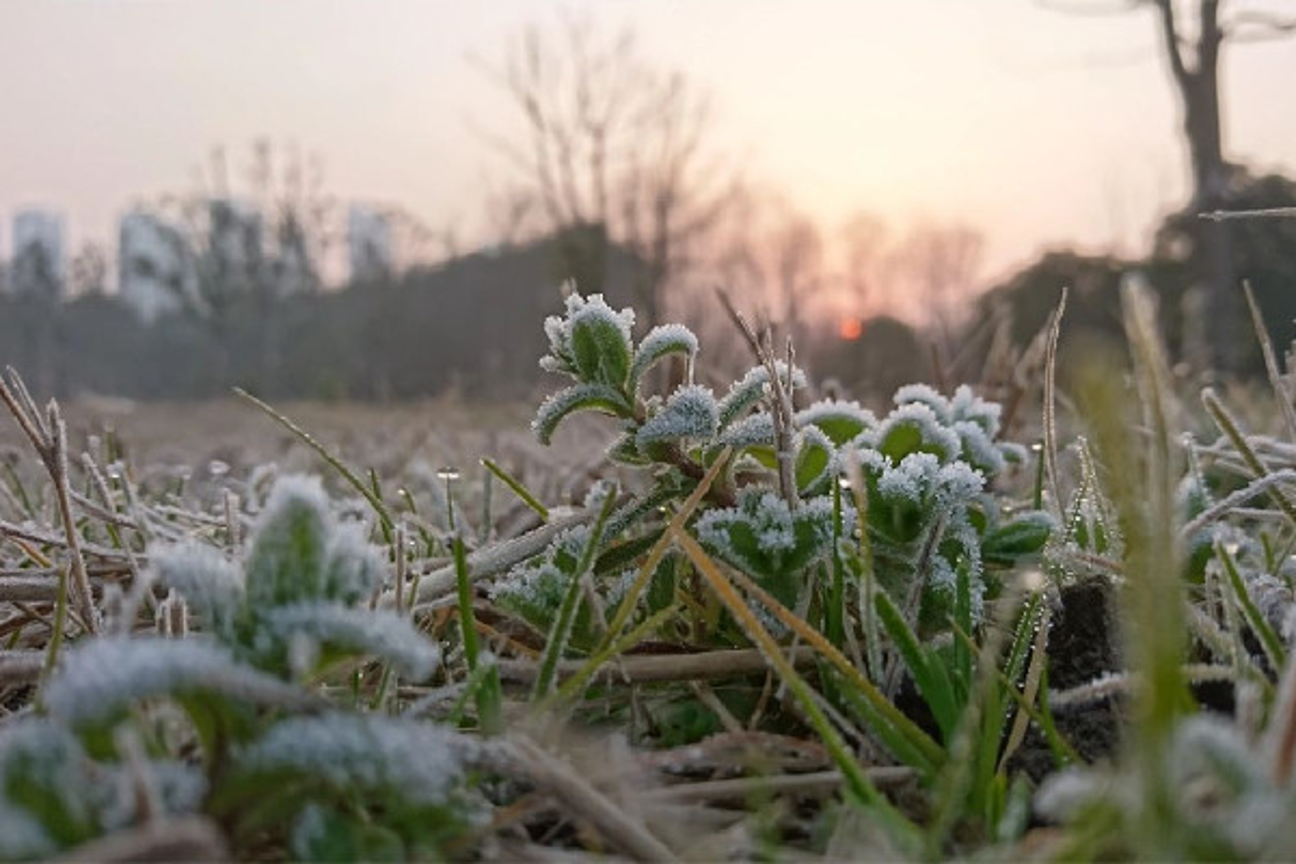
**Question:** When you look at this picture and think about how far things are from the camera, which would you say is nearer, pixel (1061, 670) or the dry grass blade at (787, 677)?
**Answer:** The dry grass blade at (787, 677).

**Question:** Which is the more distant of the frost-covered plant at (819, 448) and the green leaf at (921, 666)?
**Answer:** The frost-covered plant.

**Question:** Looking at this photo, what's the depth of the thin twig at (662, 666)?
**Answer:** 286 mm.

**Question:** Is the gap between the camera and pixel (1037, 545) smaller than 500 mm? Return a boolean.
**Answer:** True

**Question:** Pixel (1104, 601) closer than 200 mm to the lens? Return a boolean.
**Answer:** False

